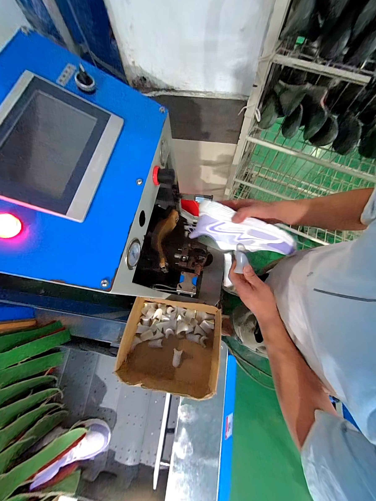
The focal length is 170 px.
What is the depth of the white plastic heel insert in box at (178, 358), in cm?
61.4
